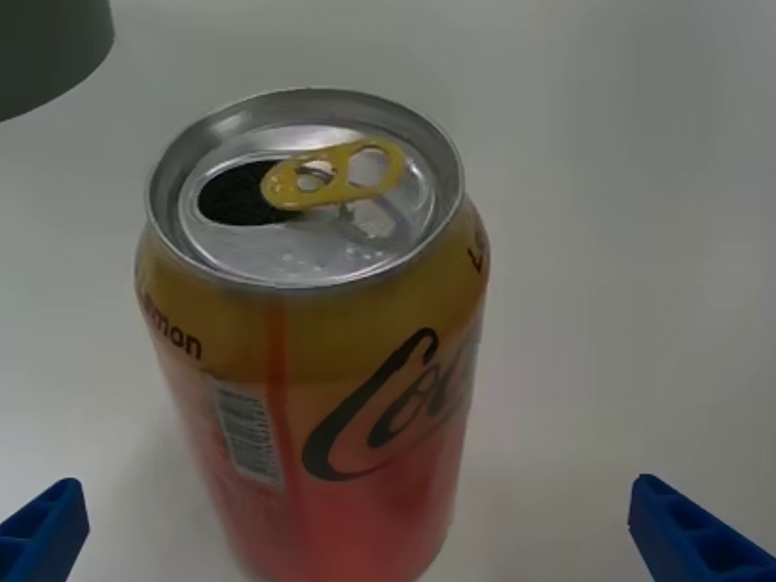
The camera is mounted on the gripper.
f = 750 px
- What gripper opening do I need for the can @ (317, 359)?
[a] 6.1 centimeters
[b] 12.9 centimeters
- a
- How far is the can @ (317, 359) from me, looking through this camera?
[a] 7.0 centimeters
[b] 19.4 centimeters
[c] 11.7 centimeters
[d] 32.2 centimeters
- c
